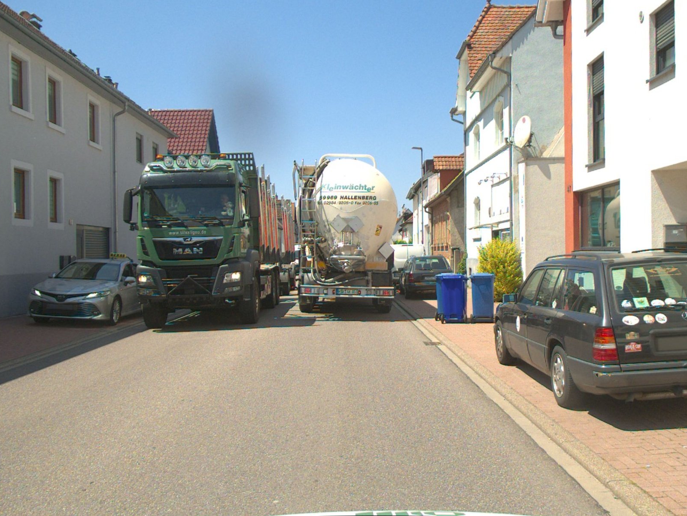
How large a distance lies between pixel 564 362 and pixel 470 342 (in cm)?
511

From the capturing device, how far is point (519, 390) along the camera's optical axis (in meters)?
7.71

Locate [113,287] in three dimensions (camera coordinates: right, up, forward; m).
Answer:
(-5.27, -0.65, 16.14)

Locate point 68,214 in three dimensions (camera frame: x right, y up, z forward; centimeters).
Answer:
(-819, 123, 2106)

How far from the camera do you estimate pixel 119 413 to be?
6.93 meters

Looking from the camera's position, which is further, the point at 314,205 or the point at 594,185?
the point at 314,205

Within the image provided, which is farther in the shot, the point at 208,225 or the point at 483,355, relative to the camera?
the point at 208,225

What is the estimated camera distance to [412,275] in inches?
940

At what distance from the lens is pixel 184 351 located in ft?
37.3

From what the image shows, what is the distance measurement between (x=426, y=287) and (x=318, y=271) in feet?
26.5

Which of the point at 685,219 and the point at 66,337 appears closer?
the point at 685,219

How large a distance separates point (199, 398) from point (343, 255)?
8.73m

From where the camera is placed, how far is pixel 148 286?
15.2 meters

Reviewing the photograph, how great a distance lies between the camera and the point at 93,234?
23.6m

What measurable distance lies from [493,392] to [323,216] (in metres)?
9.18

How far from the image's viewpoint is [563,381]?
22.7 feet

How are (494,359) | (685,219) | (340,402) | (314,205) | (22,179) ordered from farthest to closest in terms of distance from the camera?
(22,179) > (314,205) > (685,219) > (494,359) > (340,402)

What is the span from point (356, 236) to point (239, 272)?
2847 mm

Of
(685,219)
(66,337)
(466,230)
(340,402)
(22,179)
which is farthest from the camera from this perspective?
(466,230)

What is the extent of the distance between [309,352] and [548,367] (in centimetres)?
458

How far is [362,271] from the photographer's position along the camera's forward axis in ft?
62.5

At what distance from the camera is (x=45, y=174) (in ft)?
63.8

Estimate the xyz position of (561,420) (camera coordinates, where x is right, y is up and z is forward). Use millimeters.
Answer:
(1961, -1395, 6170)
